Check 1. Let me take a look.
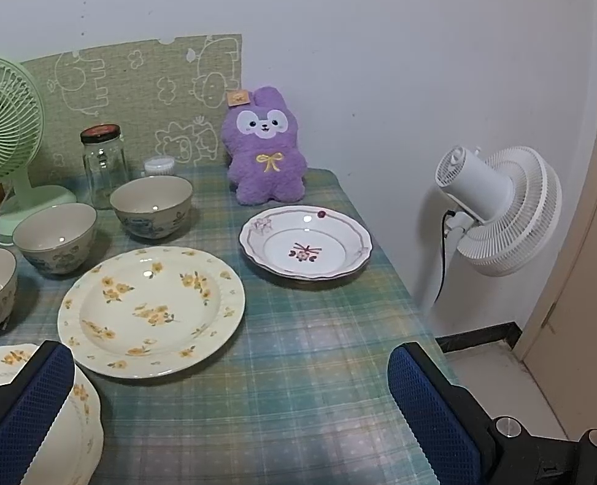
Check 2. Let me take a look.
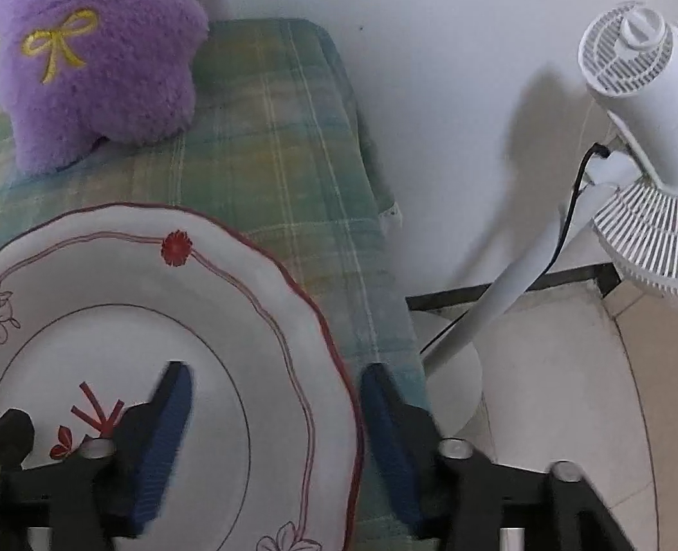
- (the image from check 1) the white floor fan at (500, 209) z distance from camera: 69 cm
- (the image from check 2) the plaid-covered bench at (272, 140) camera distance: 20 cm
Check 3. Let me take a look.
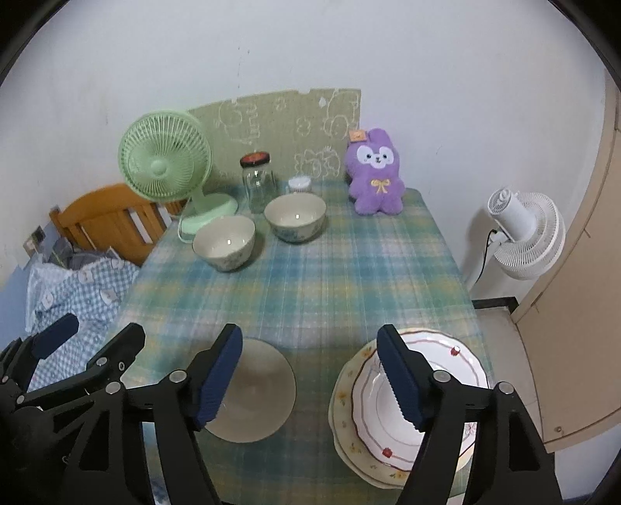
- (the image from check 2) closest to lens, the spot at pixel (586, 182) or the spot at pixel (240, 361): the spot at pixel (240, 361)
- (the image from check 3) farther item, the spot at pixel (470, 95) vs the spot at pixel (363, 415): the spot at pixel (470, 95)
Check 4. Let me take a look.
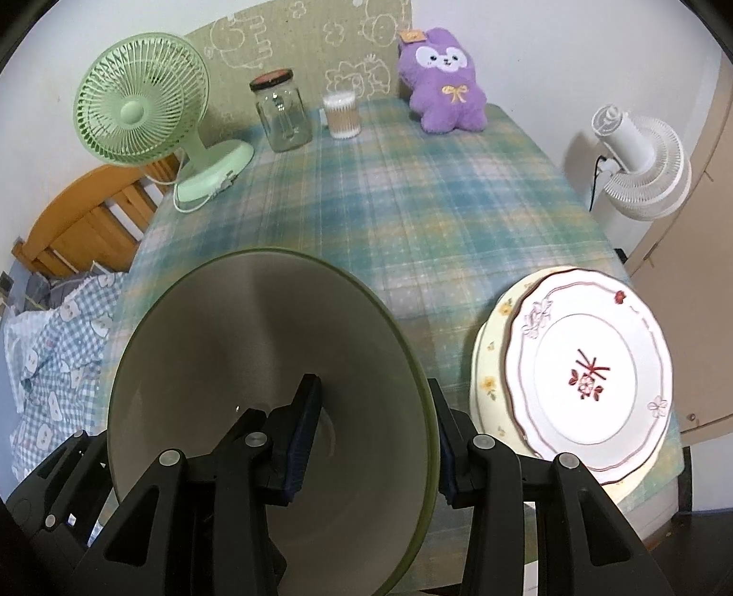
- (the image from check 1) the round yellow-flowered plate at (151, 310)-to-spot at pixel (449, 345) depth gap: 87 cm
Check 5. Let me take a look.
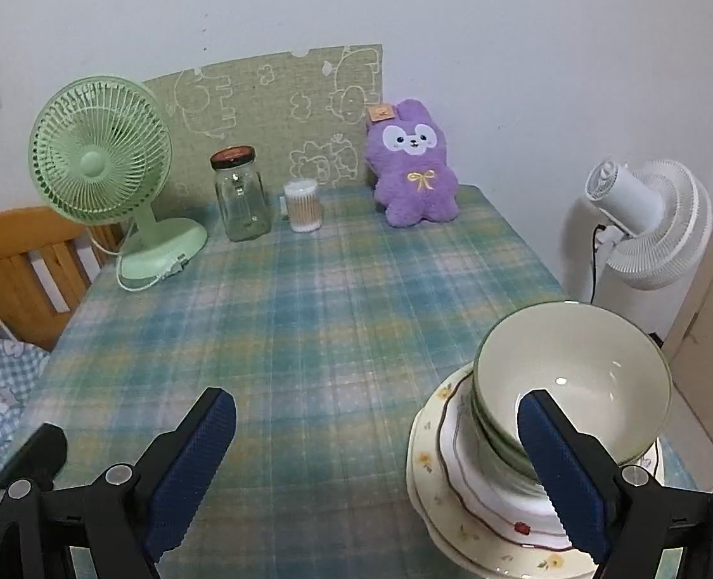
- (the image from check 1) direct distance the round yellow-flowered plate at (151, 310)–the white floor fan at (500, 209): 66 cm
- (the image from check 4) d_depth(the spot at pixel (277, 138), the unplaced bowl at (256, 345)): 31 cm
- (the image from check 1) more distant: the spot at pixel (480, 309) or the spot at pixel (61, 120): the spot at pixel (480, 309)
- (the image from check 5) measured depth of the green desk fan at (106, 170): 41 cm
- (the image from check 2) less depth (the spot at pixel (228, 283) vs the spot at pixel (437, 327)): the spot at pixel (228, 283)
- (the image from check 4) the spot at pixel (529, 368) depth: 19 cm
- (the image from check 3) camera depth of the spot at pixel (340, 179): 65 cm
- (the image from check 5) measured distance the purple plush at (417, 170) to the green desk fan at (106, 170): 45 cm
